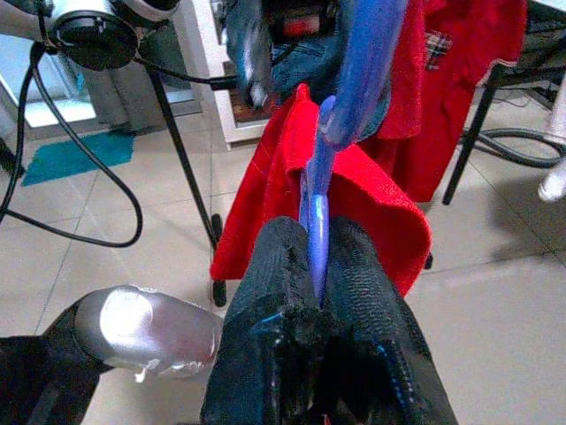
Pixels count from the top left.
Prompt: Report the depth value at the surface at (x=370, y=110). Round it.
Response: approximately 6 cm

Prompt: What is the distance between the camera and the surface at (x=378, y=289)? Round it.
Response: approximately 6 cm

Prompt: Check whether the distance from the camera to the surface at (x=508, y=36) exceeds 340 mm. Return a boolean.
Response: true

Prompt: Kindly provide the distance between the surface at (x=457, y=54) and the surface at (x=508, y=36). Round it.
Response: approximately 10 cm

